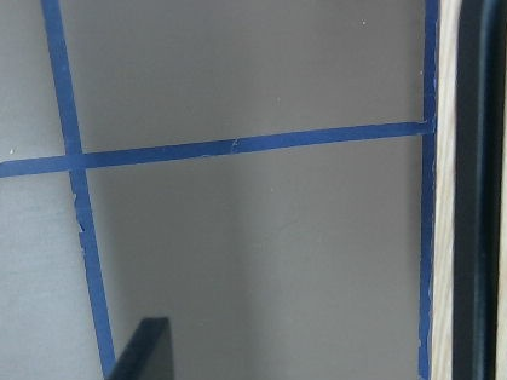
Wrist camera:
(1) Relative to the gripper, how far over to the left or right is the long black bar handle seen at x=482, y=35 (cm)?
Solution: Right 2.9 cm
